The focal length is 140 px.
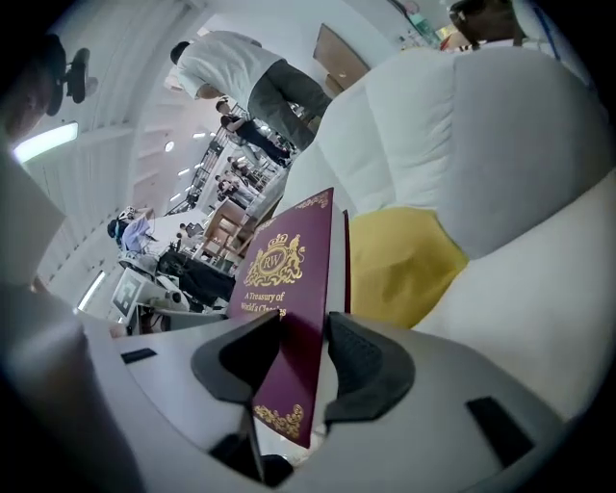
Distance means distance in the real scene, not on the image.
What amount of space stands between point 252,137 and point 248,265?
2677 millimetres

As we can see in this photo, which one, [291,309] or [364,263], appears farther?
[364,263]

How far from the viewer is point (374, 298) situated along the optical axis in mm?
233

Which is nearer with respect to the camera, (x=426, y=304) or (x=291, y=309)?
(x=291, y=309)

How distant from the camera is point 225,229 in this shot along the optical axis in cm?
198.6

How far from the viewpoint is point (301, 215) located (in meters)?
0.137

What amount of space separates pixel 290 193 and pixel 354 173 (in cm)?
26.8

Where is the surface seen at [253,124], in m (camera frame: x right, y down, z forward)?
(-0.856, -1.888, 1.881)

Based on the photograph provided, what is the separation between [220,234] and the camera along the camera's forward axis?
2042 mm

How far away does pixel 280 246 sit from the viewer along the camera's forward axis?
5.24 inches

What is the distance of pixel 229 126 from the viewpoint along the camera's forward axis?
1.711 meters

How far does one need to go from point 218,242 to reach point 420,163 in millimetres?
2498

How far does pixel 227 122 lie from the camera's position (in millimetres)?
1671

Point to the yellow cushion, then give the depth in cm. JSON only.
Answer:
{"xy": [399, 265], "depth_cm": 23.3}

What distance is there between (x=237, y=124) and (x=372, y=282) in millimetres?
2638

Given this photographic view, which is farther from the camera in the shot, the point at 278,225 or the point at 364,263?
the point at 364,263

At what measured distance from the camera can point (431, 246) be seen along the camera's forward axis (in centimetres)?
20.7

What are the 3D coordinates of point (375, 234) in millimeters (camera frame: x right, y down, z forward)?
(160, -18, 320)
